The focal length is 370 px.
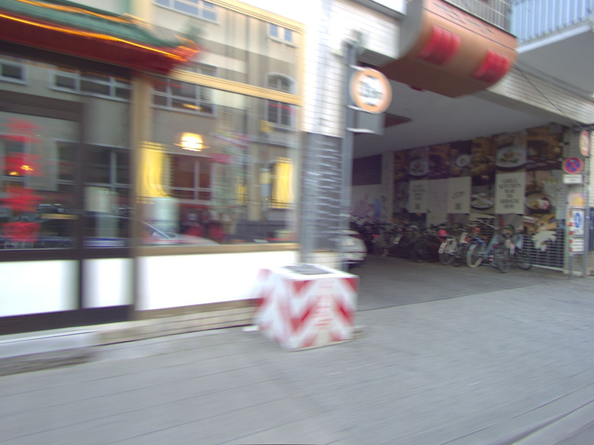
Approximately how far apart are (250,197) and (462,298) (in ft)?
14.0

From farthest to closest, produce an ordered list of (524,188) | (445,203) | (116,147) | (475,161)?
(445,203) → (475,161) → (524,188) → (116,147)

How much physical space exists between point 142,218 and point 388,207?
1262cm

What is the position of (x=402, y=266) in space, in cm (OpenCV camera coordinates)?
(274, 112, 966)

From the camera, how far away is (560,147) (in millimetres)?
10346

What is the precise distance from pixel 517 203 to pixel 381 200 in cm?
515

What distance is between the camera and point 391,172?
15.3 meters

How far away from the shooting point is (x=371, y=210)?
642 inches

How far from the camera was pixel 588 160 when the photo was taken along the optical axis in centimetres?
996

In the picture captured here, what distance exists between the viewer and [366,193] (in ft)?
54.4

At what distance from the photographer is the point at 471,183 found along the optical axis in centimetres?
1250

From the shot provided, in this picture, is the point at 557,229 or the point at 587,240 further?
the point at 557,229

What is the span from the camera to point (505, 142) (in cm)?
1161

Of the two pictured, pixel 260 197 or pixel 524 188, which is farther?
pixel 524 188

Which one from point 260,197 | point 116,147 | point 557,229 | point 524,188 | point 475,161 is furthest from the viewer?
point 475,161

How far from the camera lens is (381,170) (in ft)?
50.5

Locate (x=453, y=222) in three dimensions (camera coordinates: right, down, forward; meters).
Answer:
(5.46, 0.00, 13.04)

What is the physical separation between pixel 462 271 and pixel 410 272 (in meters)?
1.48

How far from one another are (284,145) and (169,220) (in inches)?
77.4

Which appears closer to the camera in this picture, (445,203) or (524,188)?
(524,188)

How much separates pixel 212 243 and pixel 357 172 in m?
13.5

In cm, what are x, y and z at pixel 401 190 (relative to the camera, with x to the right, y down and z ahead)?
(418, -122, 1494)

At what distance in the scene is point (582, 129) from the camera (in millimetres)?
9364
